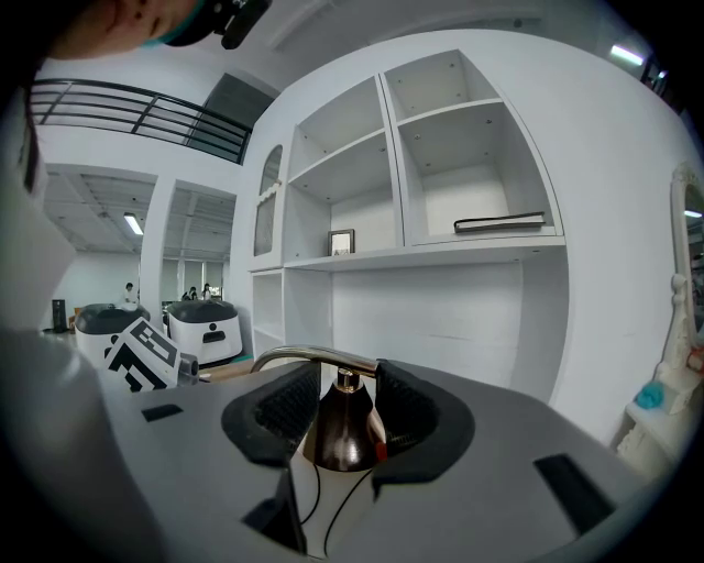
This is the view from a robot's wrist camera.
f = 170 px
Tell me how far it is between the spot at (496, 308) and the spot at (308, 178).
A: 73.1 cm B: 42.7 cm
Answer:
A
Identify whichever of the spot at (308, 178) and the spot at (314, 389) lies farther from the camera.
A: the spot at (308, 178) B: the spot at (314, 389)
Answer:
A
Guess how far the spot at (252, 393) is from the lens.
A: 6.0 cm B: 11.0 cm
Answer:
A
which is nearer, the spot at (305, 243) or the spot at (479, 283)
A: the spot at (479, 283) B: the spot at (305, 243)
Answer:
A
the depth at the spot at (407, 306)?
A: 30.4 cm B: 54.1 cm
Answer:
B
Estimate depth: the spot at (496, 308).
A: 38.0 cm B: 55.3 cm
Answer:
A
